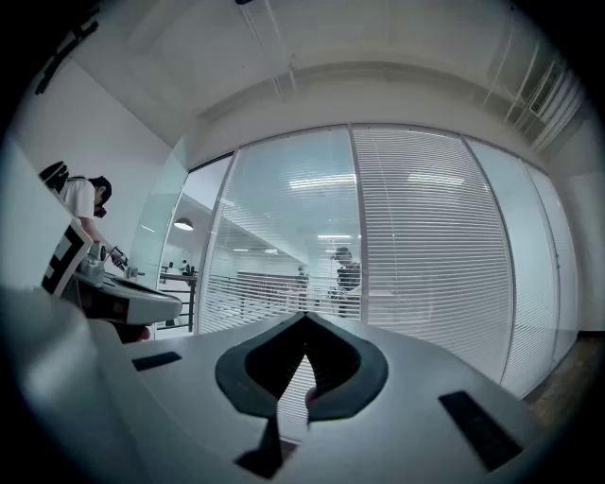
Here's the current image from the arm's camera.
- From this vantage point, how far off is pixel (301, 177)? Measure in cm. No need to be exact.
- 85 cm
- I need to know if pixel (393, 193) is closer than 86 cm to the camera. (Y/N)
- Y
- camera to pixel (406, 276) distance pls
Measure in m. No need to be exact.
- 0.55 m
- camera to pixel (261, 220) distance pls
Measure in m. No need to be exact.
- 0.83 m
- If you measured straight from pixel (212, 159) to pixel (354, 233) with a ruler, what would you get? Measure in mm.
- 1566 mm
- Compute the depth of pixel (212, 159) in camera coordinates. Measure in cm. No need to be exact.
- 124 cm
